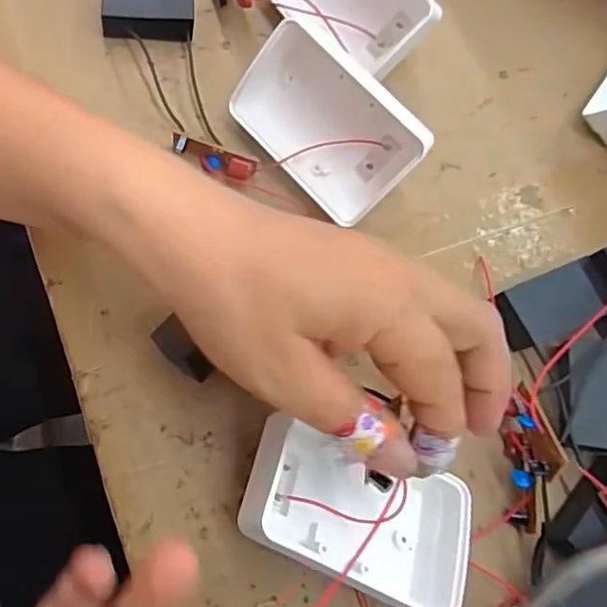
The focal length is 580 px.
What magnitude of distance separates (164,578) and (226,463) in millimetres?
98

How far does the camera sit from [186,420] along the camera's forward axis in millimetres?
261

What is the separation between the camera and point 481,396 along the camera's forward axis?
8.85 inches

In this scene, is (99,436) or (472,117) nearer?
(99,436)

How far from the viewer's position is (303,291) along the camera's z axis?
0.17 meters

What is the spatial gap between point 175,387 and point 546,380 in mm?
168

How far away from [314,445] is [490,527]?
0.09 m

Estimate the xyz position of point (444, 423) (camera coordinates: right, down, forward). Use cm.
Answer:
(4.2, 3.8, 20.0)

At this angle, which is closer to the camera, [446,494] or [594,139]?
[446,494]

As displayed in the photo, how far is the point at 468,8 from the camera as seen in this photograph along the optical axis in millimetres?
358

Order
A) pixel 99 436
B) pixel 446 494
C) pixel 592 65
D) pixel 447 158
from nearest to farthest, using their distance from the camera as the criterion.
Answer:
pixel 99 436, pixel 446 494, pixel 447 158, pixel 592 65

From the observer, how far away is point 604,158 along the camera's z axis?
1.143 ft

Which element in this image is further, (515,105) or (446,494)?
(515,105)

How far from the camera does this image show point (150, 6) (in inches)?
11.31

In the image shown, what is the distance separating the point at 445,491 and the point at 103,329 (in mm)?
171

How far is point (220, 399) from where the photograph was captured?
26.6 cm

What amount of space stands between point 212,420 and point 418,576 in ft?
0.35

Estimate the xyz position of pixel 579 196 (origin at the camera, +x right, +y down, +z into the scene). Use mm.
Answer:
(139, -57, 339)

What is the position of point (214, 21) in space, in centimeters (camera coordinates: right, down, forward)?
(-5.2, -15.9, 31.6)

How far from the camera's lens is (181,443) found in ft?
0.85

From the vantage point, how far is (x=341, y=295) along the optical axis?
176 millimetres

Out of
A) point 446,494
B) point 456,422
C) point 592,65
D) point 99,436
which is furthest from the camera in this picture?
point 592,65

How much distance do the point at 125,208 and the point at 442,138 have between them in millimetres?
206
